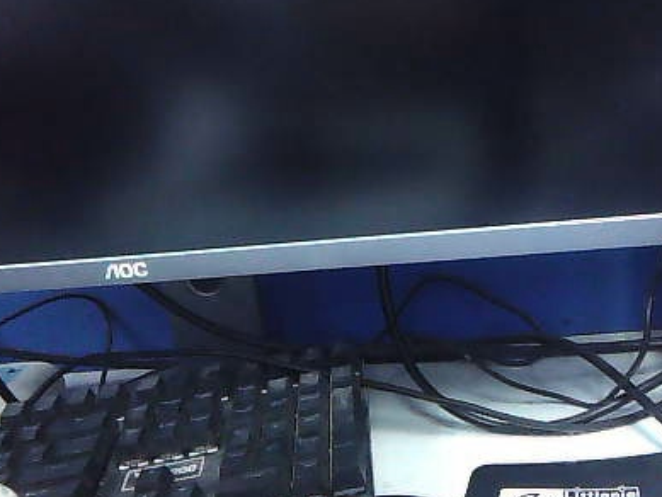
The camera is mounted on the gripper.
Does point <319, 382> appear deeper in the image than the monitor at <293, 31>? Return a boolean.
True

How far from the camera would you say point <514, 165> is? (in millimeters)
377 mm.

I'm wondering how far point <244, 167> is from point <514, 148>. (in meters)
0.139 m.

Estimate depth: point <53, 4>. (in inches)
15.6 in.

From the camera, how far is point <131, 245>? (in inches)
17.1 in.

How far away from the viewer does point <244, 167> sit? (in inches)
16.0 in.

